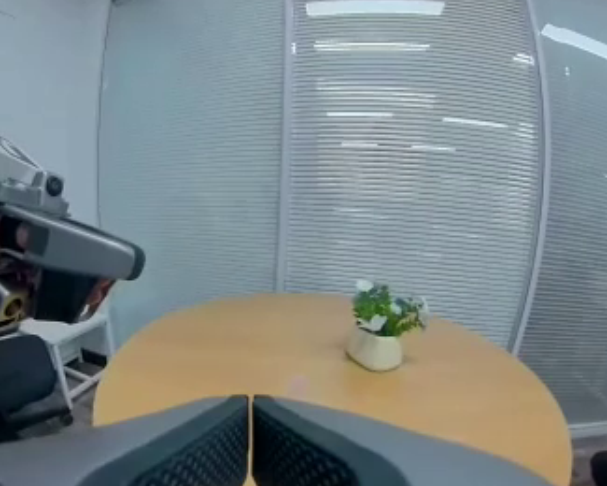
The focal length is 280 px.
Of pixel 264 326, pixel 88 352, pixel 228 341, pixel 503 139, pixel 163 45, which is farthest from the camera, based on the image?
pixel 88 352

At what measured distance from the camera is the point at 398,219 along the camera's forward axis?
3.770ft

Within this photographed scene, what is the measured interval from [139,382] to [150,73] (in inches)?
59.77

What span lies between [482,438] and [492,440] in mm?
16

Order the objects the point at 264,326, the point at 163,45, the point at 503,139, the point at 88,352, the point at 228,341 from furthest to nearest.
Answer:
the point at 88,352, the point at 163,45, the point at 503,139, the point at 264,326, the point at 228,341

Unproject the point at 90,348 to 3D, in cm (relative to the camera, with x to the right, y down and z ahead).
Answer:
(-140.5, 70.7, 147.1)

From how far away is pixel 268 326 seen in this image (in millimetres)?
780

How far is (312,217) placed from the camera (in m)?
1.198

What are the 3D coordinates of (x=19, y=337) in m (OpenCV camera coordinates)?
(-1.173, 0.390, 0.778)

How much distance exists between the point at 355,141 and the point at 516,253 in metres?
0.823

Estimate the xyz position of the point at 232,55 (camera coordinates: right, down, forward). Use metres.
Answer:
(-0.307, -0.899, 1.178)

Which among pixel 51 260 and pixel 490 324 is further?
pixel 490 324

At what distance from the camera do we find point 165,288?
52.63 inches

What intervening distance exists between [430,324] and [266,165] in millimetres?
894

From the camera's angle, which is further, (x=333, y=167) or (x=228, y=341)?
(x=333, y=167)

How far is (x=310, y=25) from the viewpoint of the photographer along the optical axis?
1116mm

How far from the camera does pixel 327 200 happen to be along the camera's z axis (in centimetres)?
118.4

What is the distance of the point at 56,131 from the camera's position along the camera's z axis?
1.151m

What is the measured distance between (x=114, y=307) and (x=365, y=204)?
149.6 cm

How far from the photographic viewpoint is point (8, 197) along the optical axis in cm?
13.0

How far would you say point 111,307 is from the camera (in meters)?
1.420

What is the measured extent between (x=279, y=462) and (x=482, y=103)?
1.393 m
